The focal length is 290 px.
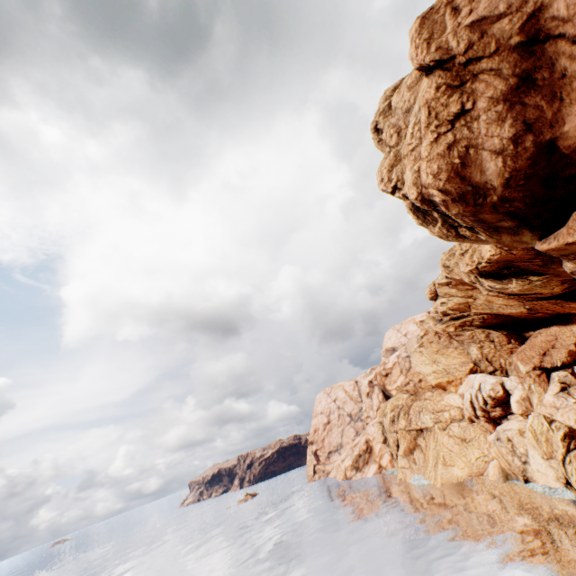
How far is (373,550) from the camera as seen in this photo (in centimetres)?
3534

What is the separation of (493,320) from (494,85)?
4763 cm

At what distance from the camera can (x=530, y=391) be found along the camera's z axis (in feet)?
128

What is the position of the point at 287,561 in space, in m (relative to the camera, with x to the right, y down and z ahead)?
(-0.06, 39.18, 41.31)

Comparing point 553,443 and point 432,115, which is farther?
point 553,443

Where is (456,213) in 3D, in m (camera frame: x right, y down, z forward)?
(9.45, -4.16, 16.12)

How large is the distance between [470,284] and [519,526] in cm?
3102

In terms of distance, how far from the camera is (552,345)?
131ft

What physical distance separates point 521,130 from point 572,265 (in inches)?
339

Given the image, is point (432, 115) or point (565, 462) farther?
point (565, 462)

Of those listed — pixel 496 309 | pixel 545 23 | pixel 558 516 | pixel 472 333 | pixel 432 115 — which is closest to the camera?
pixel 545 23

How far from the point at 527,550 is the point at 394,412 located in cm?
4381

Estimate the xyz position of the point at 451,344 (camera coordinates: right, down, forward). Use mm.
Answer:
(34014, 11713, 59969)

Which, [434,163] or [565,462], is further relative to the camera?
[565,462]

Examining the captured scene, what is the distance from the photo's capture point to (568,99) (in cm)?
1159

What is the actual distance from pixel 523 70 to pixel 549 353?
41192mm

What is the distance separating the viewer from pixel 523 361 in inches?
1607

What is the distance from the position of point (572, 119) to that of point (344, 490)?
260 feet

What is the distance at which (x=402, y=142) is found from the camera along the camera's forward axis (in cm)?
1998

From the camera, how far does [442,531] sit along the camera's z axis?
33.7 metres

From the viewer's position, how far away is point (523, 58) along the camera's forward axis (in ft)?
40.2

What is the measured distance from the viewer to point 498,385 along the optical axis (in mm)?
47344

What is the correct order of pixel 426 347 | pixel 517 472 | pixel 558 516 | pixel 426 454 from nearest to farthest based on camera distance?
pixel 558 516 → pixel 517 472 → pixel 426 454 → pixel 426 347
